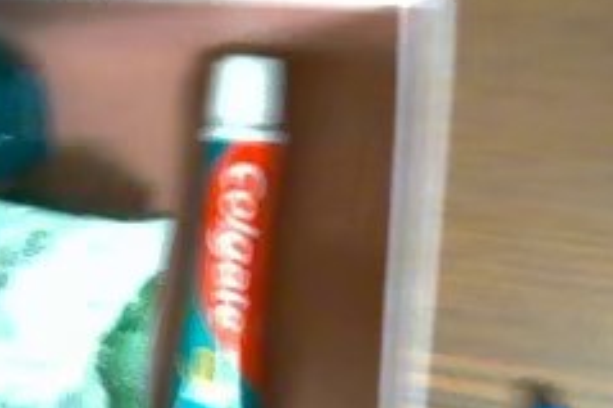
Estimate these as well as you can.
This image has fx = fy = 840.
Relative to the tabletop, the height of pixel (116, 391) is 1.0 inches.
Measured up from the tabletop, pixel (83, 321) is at 1.2 inches.
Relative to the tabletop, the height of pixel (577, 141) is 0.0 inches.
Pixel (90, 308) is 1.2 inches above the tabletop.
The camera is 10.0 inches above the tabletop.
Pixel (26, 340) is 1.3 inches above the tabletop.
